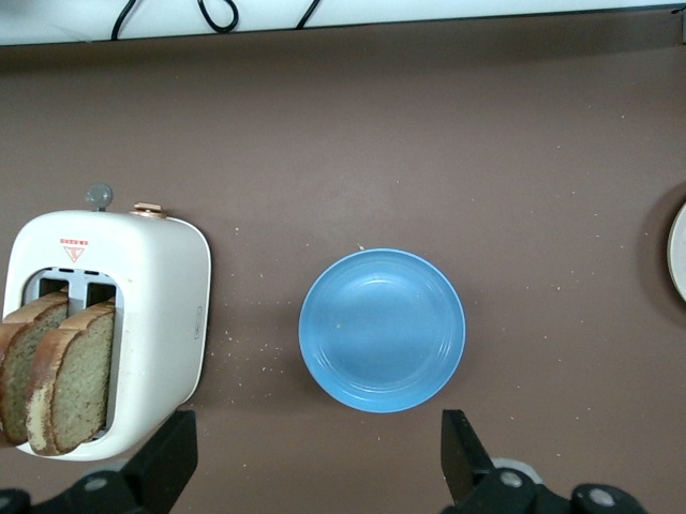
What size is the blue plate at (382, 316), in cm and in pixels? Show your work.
Real size: about 19.7 cm
Edges: (299, 330), (464, 330)
Size in pixels = 464 - 299 = 165 px
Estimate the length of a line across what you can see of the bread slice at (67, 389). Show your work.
Real size: about 10.4 cm
Edges: (62, 453), (74, 314)
Size in pixels = sqrt((74 - 62)^2 + (453 - 314)^2) = 140 px
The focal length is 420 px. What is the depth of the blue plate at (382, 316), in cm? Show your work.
Distance from the camera = focal length * real size / size in pixels = 420 * 19.7 / 165 = 50.1 cm
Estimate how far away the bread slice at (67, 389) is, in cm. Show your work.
Distance from the camera = focal length * real size / size in pixels = 420 * 10.4 / 140 = 31.2 cm
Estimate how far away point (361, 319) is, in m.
0.512
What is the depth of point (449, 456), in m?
0.137
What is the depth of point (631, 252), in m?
0.516
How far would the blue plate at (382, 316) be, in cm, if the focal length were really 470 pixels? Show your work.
Distance from the camera = focal length * real size / size in pixels = 470 * 19.7 / 165 = 56.1 cm
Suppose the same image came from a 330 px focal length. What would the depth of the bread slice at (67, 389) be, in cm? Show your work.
Distance from the camera = focal length * real size / size in pixels = 330 * 10.4 / 140 = 24.5 cm
